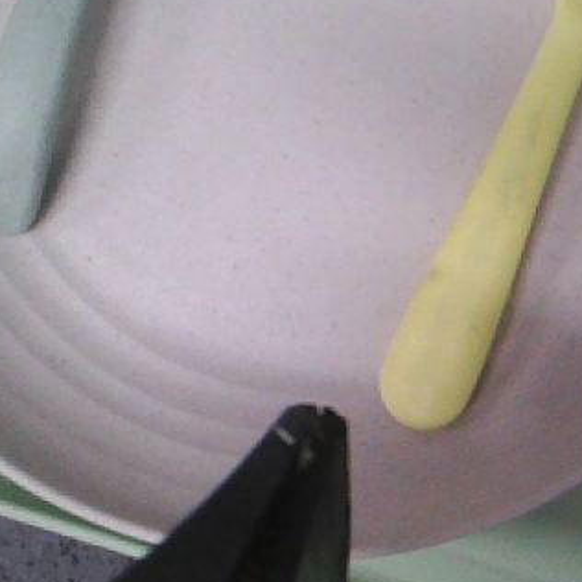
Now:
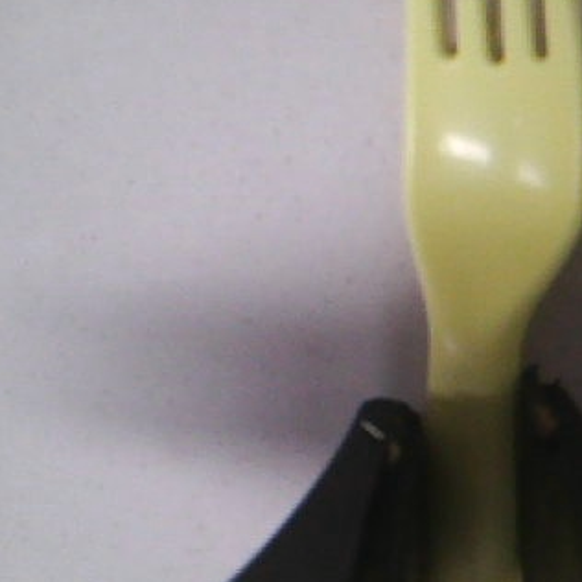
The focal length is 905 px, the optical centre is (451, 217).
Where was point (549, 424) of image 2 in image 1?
on the gripper
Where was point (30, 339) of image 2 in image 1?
out of view
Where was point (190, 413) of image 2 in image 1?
[337, 40]
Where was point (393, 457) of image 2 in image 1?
on the gripper
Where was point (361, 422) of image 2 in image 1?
on the gripper
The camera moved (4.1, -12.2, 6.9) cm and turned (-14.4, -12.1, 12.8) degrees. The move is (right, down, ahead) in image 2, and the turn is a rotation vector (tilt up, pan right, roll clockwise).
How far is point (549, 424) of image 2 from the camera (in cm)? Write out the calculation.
Match in image 1: it moves with the camera, so can't triangulate
Depth ≈ 10.2 cm
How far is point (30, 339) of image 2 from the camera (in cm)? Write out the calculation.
Match in image 1: out of view, so can't triangulate
Depth ≈ 13.4 cm
